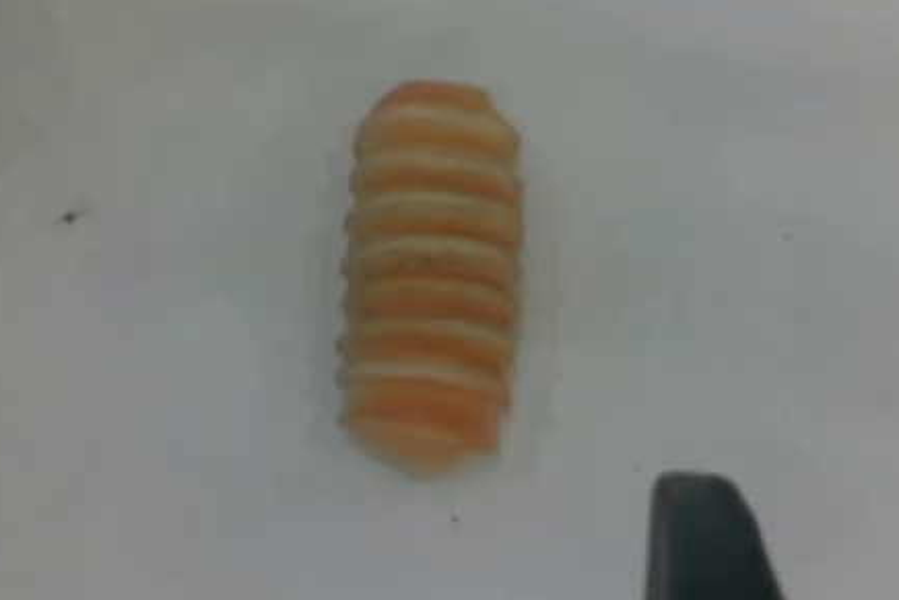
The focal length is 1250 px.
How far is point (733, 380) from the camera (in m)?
0.45
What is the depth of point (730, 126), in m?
0.49
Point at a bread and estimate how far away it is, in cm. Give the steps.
Pixel: (438, 194)
Endpoints: (346, 272), (517, 281)
Apparent span = √((517 - 346)² + (281 - 272)²) = 171 px
True span ≈ 6.0 cm
Depth = focal length × true span / apparent span = 1250 × 6.0 / 171 = 43.9 cm
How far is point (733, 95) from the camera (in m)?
0.50
